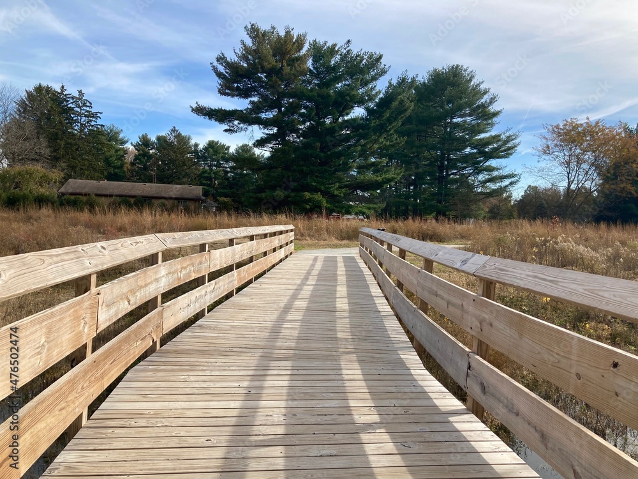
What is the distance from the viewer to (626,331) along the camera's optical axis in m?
5.05

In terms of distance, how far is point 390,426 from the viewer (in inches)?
85.0

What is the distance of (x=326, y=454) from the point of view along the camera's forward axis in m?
1.88

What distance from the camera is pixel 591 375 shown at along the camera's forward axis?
1461mm

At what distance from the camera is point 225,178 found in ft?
144

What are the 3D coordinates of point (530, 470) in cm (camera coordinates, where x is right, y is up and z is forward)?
(96, -105, 180)

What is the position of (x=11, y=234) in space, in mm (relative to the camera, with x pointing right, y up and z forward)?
(-8072, 142, 10406)

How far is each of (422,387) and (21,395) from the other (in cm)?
377

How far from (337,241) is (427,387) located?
1610cm

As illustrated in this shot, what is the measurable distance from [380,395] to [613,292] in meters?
1.56

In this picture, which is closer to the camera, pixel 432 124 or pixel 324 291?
pixel 324 291

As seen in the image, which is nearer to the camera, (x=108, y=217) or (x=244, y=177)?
(x=108, y=217)

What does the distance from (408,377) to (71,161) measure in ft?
176

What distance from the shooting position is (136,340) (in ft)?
8.97

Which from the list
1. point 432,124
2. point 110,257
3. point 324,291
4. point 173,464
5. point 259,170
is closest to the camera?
point 173,464

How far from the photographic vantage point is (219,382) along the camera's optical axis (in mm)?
2697

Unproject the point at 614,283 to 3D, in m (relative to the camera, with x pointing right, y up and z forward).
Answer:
(1.09, -0.16, 1.47)

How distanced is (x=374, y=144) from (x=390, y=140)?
79.0 inches

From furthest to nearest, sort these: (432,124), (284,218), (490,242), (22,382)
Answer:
(432,124) > (284,218) > (490,242) > (22,382)

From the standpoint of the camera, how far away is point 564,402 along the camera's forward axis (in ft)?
11.8

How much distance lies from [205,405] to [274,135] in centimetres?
2611

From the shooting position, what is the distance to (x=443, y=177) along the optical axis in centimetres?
3472

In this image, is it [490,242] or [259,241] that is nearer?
[259,241]
